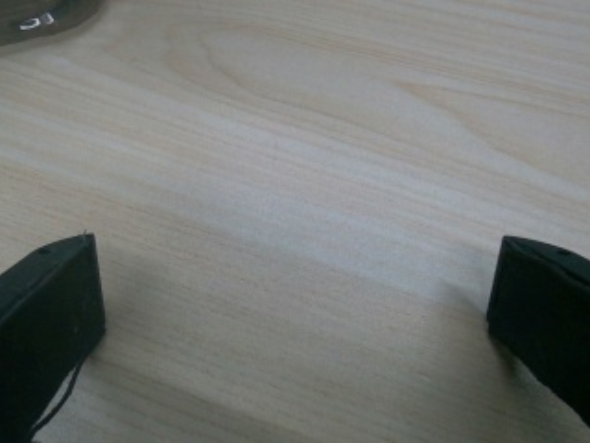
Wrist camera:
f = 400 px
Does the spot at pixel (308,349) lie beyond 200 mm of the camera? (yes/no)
No
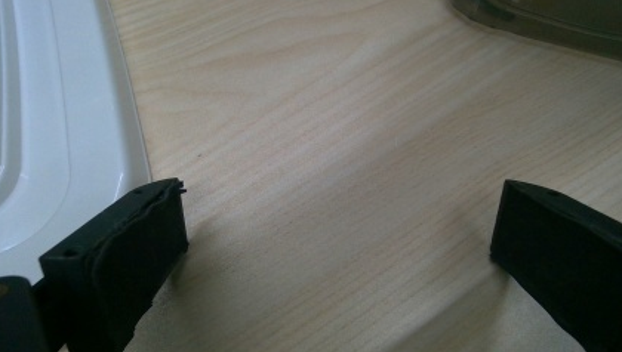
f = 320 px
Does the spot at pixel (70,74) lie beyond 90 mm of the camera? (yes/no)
Yes
